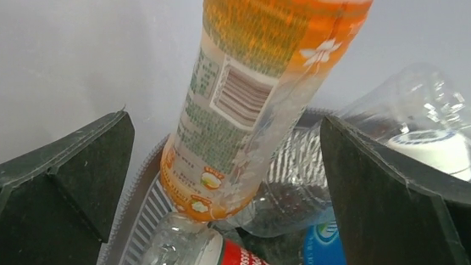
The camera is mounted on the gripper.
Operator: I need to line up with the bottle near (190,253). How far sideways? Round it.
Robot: left 2 cm
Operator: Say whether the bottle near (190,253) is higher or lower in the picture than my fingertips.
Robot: lower
